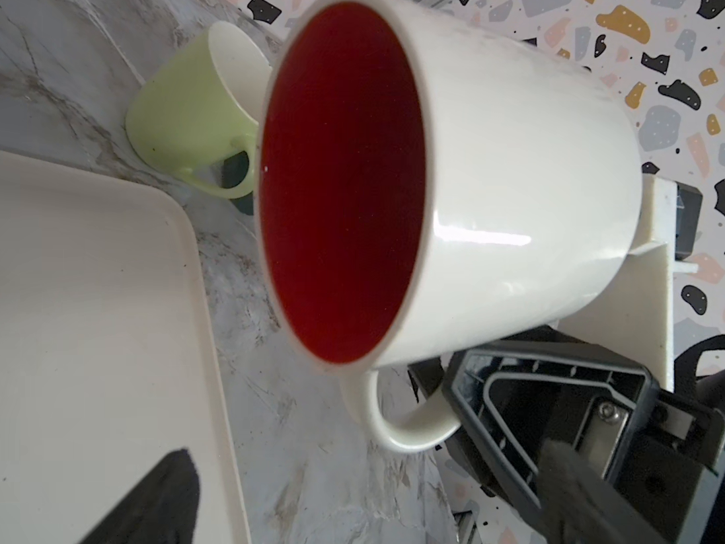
### If a pointer moved straight across the picture from left to right, would it pass the handle at x=430, y=423 before the mug at x=192, y=114?
No

### Printed on a clear overhead transparency and flipped over, which side of the handle at x=430, y=423 would the mug at x=192, y=114 show up on, right or left?
Right

### To focus on the handle at x=430, y=423 instead of the mug at x=192, y=114, should a photographer set the lens farther or nearer?
Nearer

